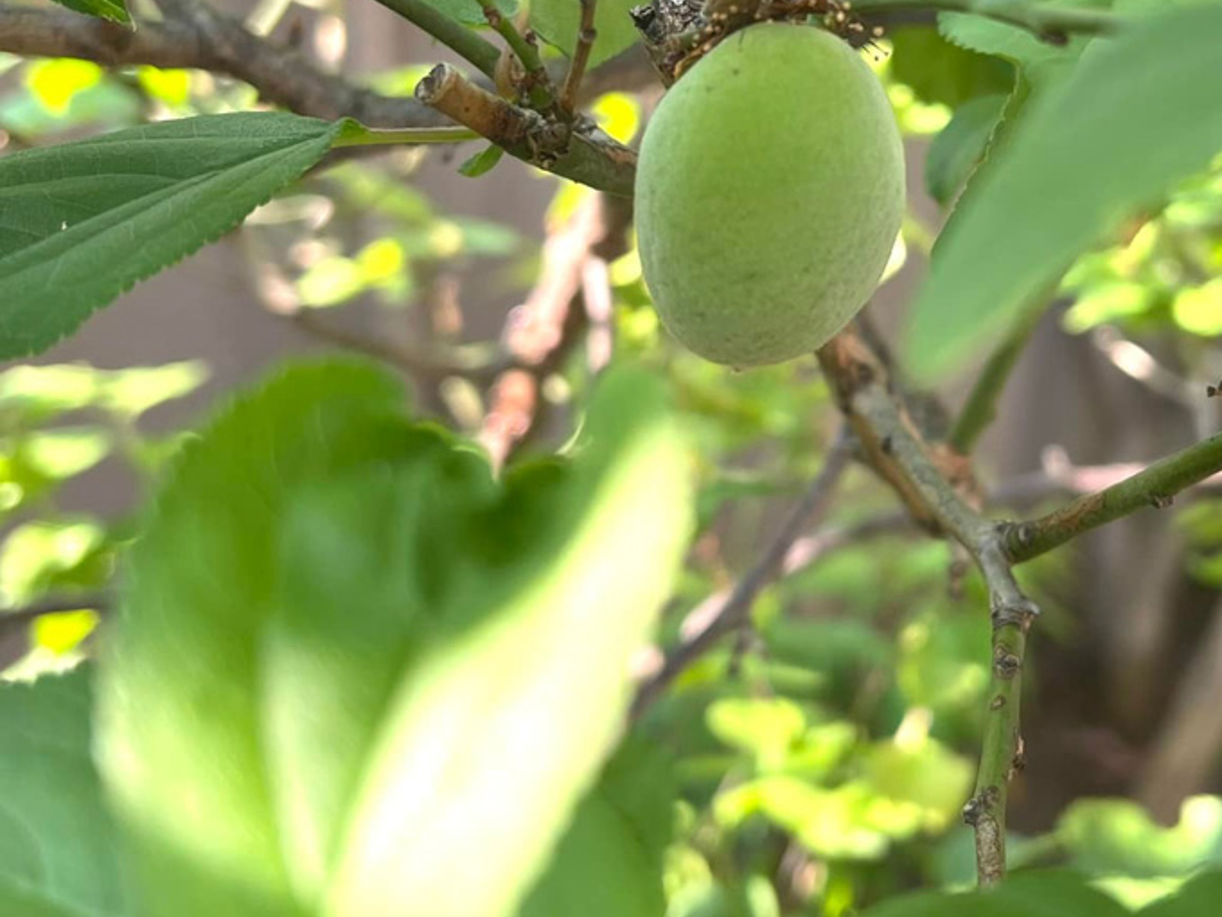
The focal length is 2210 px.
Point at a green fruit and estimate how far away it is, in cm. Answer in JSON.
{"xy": [768, 193], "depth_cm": 21.2}
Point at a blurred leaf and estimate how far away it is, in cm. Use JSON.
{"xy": [369, 694], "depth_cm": 14.3}
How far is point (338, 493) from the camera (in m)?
0.153
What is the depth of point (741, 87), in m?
0.209
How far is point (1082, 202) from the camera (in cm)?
12.5
